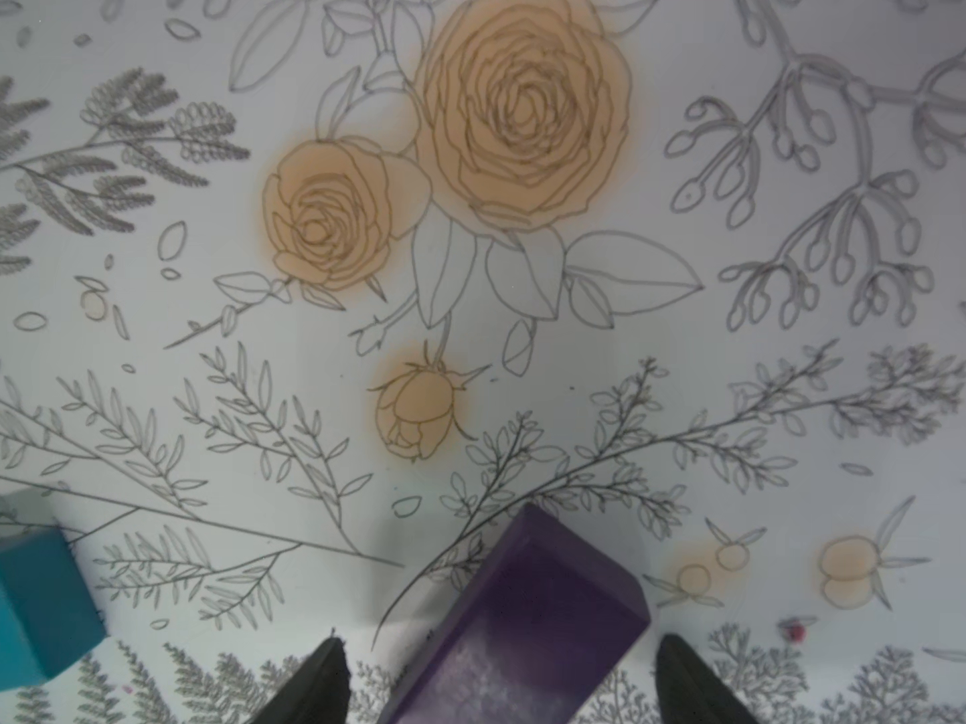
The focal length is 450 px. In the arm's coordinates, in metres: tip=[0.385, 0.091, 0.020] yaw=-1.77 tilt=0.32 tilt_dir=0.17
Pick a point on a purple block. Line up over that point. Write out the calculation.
Purple block: pixel (549, 614)
Going straight down, the gripper lands at: (498, 661)
Gap right in the image ≈ 0.010 m
Gap up in the image ≈ 0.016 m
Image right, in the arm's axes = (cos(yaw), sin(yaw)) = (cos(-1.77), sin(-1.77)) = (-0.198, -0.980)
Image up, in the arm's axes = (-sin(yaw), cos(yaw)) = (0.980, -0.198)
Move = gap right × image right + gap up × image up = 0.010 × (-0.198, -0.980) + 0.016 × (0.980, -0.198) = (0.014, -0.013) m
Target = tip + move = (0.385, 0.091) + (0.014, -0.013) = (0.399, 0.078) m
Distance to move = √(0.014² + (-0.013)²) = 0.019 m
Lined up before moving (within 0.02 m)? 0.019 < 0.02, so yes
